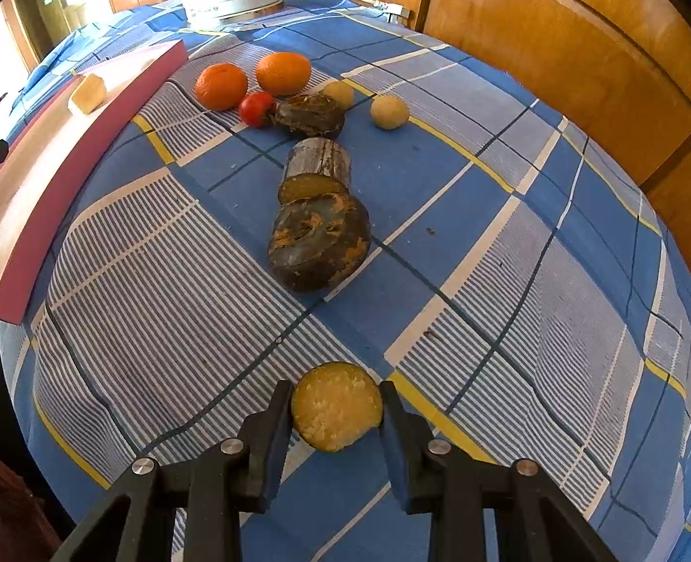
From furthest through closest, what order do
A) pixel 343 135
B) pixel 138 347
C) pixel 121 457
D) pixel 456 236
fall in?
pixel 343 135
pixel 456 236
pixel 138 347
pixel 121 457

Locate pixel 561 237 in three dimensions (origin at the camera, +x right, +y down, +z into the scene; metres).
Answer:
(0.155, -0.035, 0.174)

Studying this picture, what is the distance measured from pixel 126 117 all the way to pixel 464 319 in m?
0.286

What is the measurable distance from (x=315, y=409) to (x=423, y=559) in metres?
0.095

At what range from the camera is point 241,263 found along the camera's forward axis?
142 mm

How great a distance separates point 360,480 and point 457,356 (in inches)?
2.89

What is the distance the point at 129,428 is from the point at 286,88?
0.753 ft

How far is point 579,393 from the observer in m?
0.131

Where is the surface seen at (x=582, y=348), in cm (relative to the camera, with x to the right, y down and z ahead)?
(15.1, 3.8, 14.3)

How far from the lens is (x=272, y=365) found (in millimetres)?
124

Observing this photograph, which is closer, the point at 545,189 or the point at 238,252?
the point at 238,252

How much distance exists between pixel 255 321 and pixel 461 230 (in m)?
0.124

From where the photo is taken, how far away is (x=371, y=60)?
0.238 metres

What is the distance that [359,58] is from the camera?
238 millimetres

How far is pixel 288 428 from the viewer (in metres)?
0.097

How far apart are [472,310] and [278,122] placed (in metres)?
0.158

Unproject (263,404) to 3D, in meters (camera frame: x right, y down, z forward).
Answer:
(-0.035, 0.052, 0.116)

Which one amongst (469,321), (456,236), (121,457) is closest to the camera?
(121,457)

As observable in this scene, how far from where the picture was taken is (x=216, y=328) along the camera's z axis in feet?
0.418

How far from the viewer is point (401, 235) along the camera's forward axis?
0.158m

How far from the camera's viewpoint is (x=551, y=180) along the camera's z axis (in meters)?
0.197

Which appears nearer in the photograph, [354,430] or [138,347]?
[354,430]

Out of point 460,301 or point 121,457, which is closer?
point 121,457
